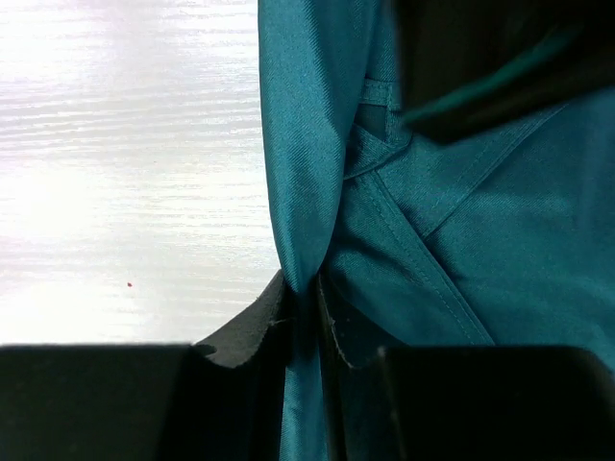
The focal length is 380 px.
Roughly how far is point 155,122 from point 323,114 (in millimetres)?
73

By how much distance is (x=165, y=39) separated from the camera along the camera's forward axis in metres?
0.142

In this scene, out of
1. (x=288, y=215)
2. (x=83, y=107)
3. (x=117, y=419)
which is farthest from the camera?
(x=83, y=107)

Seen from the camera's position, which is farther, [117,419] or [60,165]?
[60,165]

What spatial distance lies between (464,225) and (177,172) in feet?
0.375

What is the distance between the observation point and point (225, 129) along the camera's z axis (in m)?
0.146

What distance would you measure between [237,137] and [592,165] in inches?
4.91

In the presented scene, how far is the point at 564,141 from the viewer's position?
4.89 inches

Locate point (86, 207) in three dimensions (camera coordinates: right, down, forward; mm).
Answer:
(-97, -10, 165)

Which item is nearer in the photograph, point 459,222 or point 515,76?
point 515,76

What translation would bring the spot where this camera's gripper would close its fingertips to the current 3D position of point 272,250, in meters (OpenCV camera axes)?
(-0.012, -0.013, 0.006)

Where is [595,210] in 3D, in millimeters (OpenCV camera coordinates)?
(99, -7, 127)

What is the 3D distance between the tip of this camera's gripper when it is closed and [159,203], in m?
0.069

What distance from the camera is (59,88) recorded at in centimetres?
15.4

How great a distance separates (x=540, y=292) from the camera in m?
0.137

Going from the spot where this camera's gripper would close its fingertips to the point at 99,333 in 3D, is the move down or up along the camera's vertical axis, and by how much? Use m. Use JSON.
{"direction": "down", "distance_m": 0.029}

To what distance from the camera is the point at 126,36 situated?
0.144 meters

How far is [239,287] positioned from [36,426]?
5.17 inches

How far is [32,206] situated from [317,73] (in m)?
0.144

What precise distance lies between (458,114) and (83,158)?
0.153m

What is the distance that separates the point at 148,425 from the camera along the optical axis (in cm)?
3.1

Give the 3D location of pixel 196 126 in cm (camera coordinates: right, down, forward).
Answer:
(-4.3, -4.1, 14.8)

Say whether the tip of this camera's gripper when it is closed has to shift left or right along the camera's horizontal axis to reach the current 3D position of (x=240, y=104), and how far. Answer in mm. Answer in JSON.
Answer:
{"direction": "left", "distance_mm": 23}

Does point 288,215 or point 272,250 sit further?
point 272,250

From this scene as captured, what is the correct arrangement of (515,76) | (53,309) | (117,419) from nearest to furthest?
(117,419)
(515,76)
(53,309)

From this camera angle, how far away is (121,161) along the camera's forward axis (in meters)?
0.157

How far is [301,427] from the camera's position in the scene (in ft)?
0.498
